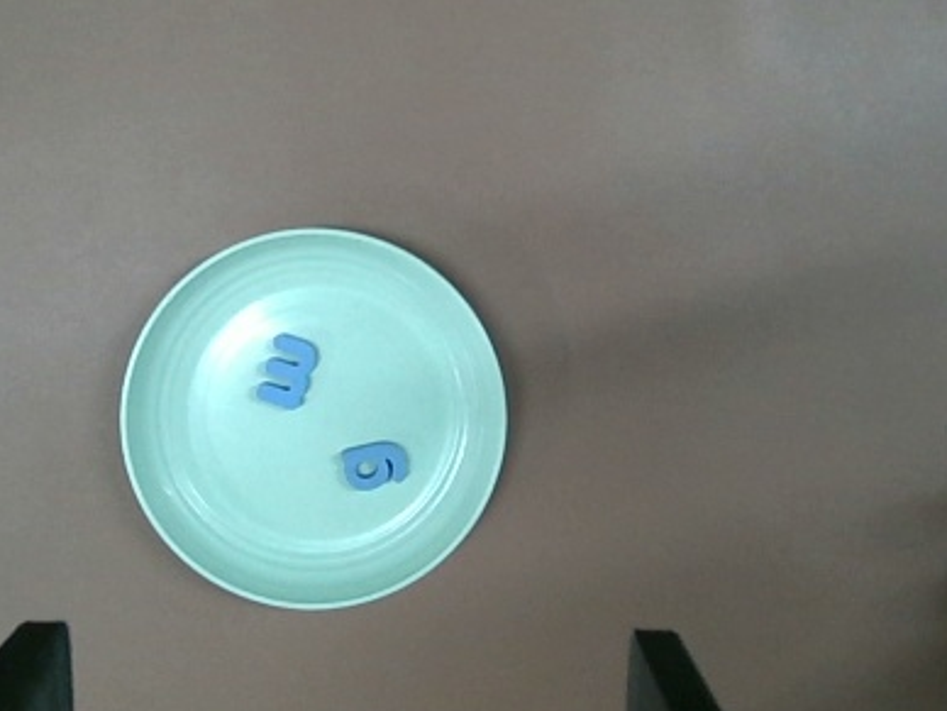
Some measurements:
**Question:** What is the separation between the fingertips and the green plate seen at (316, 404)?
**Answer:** Approximately 13.7 inches.

